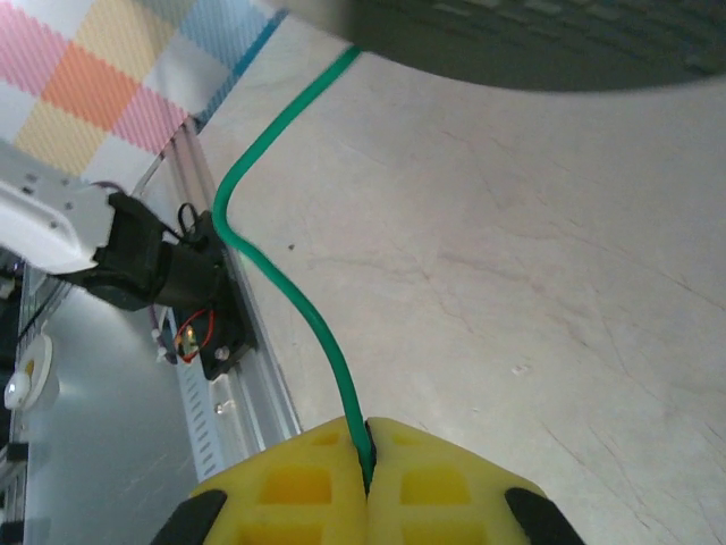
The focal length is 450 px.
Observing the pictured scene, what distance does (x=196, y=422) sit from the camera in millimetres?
429

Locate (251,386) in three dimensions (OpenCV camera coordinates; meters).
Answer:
(-0.095, 0.100, 0.397)

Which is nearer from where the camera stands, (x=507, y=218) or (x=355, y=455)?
(x=355, y=455)

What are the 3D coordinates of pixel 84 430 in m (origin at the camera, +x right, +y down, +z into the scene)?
(-0.354, 0.203, 0.572)

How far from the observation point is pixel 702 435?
0.646 feet

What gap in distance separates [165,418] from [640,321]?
0.44 m

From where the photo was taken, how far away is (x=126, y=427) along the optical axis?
0.51m

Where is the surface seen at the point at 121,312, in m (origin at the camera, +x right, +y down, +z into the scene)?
(-0.321, 0.053, 0.603)

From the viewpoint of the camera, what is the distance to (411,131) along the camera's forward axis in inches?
14.26

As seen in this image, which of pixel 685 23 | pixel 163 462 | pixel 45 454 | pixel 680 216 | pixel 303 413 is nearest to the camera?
pixel 685 23

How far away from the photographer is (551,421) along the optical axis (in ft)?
0.78

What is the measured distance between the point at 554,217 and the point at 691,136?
78mm

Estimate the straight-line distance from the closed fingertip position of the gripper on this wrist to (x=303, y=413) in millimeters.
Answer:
269

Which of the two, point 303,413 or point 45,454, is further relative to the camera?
point 45,454

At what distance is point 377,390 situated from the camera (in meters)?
0.31

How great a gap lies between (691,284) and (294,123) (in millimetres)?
381

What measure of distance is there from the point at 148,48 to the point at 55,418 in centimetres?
53.6

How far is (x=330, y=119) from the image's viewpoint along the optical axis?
435 millimetres

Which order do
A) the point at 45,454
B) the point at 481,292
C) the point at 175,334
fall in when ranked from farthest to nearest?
the point at 45,454, the point at 175,334, the point at 481,292

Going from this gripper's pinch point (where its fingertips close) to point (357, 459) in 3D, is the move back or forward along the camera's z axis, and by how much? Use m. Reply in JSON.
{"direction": "back", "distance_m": 0.020}

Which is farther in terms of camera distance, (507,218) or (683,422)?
(507,218)

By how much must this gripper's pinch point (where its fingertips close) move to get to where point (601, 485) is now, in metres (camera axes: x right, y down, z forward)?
(0.117, 0.068, 0.122)

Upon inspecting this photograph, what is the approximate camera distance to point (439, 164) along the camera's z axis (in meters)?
0.33

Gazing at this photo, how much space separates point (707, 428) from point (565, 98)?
20.4cm

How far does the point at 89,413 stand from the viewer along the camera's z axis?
0.58 meters

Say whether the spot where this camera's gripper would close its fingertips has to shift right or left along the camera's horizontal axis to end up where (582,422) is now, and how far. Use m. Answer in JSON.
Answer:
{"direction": "right", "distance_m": 0.114}

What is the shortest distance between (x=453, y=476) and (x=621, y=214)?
0.744ft
